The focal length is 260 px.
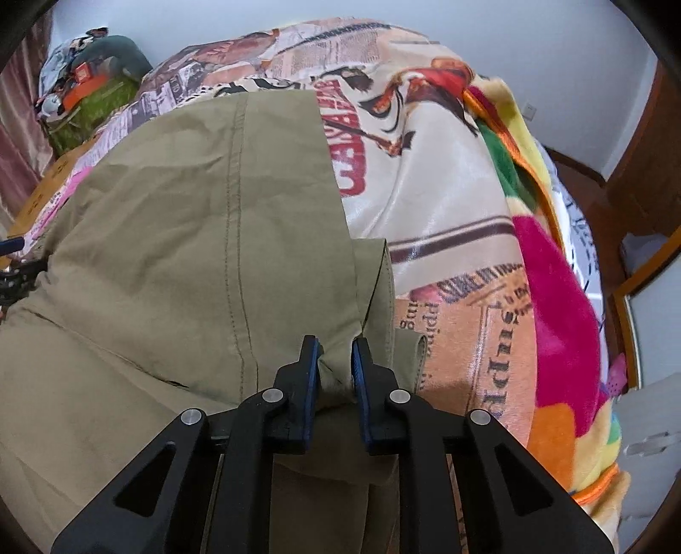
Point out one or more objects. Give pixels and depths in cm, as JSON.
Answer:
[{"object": "printed bedspread", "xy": [447, 205], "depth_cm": 13.6}, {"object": "bed", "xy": [447, 179], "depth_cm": 13.8}]

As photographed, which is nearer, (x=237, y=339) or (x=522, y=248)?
(x=237, y=339)

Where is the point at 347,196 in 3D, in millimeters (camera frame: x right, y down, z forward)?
(9, -54, 158)

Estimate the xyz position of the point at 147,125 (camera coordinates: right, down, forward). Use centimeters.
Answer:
(-17.0, -14.4, 16.2)

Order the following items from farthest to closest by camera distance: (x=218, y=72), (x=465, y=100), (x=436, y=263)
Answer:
(x=218, y=72)
(x=465, y=100)
(x=436, y=263)

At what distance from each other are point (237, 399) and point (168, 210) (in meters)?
0.117

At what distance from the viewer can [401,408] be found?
0.070 m

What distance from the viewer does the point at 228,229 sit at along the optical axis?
0.432 ft

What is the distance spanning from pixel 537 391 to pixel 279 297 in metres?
0.134

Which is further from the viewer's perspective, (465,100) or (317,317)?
(465,100)

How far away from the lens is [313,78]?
295 mm

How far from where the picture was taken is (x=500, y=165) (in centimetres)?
17.9

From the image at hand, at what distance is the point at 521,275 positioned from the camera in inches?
4.55

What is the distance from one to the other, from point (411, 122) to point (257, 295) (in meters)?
0.152

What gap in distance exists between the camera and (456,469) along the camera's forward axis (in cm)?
6.1

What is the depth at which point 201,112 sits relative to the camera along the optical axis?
0.165 m

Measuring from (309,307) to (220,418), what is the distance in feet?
0.207

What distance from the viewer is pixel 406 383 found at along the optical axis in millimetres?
109
